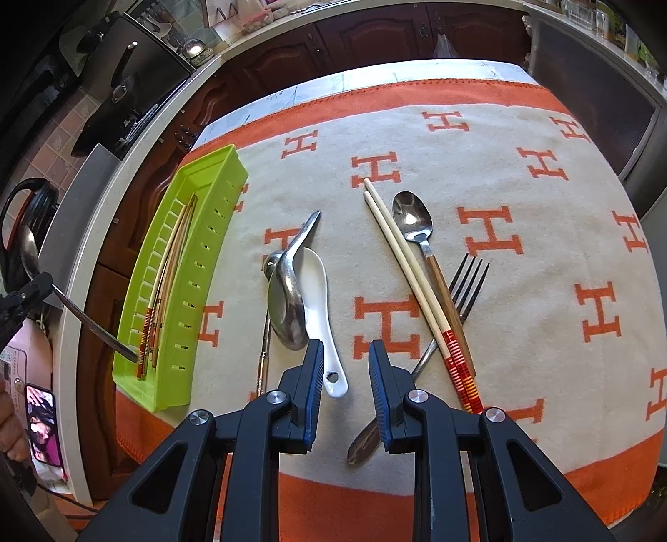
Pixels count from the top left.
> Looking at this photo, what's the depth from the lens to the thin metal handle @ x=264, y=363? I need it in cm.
about 19.1cm
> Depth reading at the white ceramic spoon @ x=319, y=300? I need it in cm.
about 18.8cm
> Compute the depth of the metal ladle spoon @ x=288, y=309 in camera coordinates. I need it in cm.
about 17.6cm
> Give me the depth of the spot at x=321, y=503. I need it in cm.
about 13.8cm
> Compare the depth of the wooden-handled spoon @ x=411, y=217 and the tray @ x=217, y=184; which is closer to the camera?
the wooden-handled spoon
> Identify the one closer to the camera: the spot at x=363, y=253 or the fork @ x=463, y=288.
the fork @ x=463, y=288
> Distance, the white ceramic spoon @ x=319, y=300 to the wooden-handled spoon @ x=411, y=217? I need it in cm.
about 9.4cm
